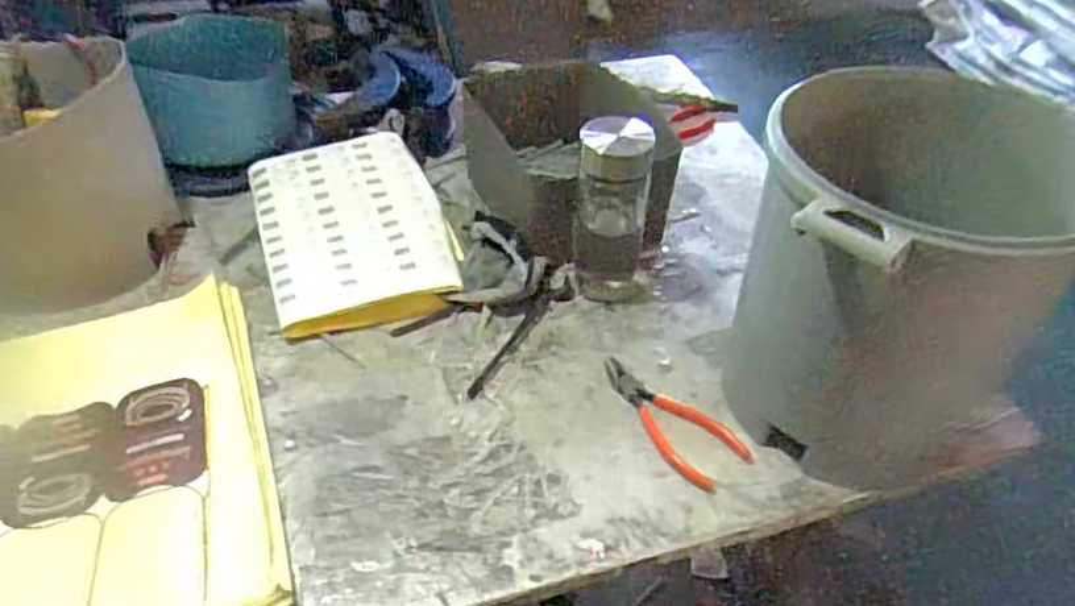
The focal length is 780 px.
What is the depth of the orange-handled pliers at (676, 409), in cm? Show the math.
Opposite edges: (608, 357), (750, 463)
True span parallel to the image plane ≈ 15.6 cm
Apparent span = √((750 − 608)² + (463 − 357)²) = 177 px
Depth = focal length × true span ÷ apparent span = 780 × 15.6 ÷ 177 = 68.7 cm
